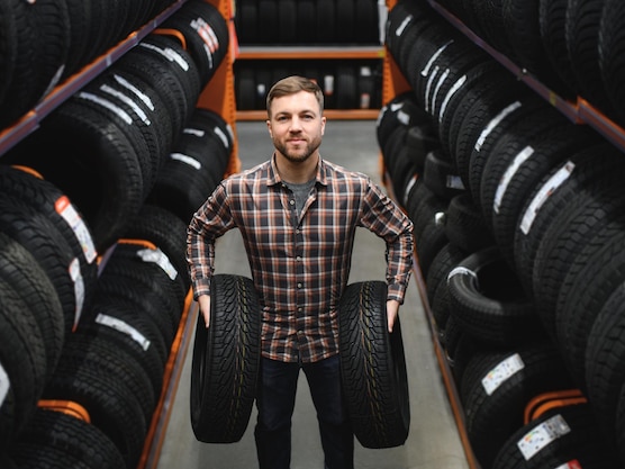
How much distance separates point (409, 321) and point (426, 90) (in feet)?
4.47

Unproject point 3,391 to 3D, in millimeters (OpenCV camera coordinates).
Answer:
(-720, 367, 1664)

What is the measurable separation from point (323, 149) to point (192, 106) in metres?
3.44

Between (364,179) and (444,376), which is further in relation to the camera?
(444,376)

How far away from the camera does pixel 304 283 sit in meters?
2.46

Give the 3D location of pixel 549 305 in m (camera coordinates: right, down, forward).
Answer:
(0.70, 0.21, 2.13)

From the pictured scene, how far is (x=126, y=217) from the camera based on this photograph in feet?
9.14

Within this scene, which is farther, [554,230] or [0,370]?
[554,230]

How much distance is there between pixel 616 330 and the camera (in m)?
1.70

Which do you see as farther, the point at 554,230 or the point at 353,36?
the point at 353,36

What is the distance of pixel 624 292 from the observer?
1.74 meters

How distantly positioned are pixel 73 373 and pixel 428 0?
3510mm

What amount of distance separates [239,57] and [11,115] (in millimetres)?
6510

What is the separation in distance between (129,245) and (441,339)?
64.2 inches

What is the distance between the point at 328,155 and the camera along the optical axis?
7.15m

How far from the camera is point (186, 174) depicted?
4259 mm

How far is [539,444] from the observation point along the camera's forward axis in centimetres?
235

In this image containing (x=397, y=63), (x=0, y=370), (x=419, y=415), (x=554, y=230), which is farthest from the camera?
(x=397, y=63)

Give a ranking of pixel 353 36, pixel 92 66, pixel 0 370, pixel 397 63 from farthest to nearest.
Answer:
pixel 353 36 > pixel 397 63 > pixel 92 66 > pixel 0 370

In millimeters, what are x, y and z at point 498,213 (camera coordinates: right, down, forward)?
(659, -76, 2565)

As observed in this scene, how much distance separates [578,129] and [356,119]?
6061 millimetres

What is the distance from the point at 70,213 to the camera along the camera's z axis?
89.4 inches

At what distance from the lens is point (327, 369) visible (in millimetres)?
2599
